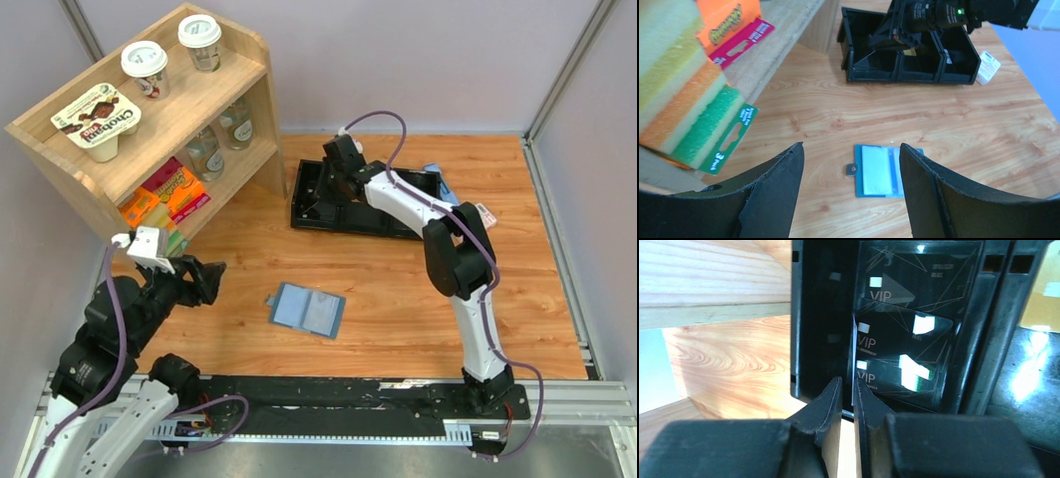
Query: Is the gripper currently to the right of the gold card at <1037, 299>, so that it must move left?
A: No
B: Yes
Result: A
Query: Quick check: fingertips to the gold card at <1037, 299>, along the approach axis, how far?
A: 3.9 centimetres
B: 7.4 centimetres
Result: A
